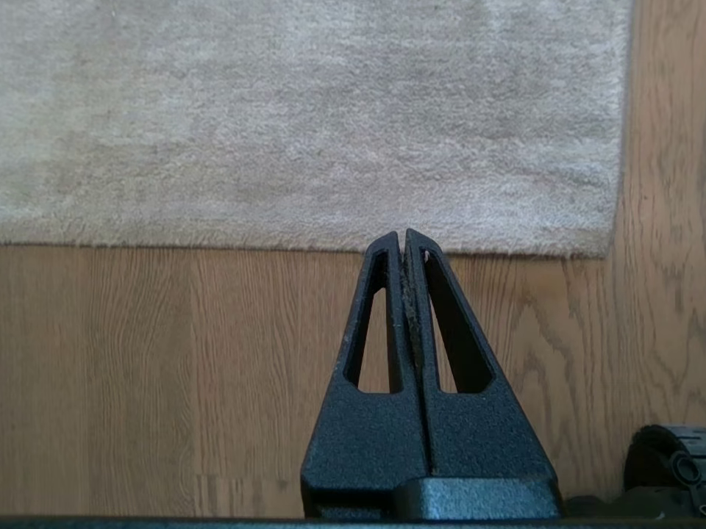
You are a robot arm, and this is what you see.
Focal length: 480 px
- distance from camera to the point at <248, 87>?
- 54.3 centimeters
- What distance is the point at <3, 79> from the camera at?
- 55.2 centimeters
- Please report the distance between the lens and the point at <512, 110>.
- 53.3 centimeters
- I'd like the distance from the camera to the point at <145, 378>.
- 58.0 centimeters
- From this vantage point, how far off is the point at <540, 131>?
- 53.3 centimeters
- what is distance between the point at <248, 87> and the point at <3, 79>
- 28.3 centimeters
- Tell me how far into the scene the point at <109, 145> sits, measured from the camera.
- 55.4 centimeters
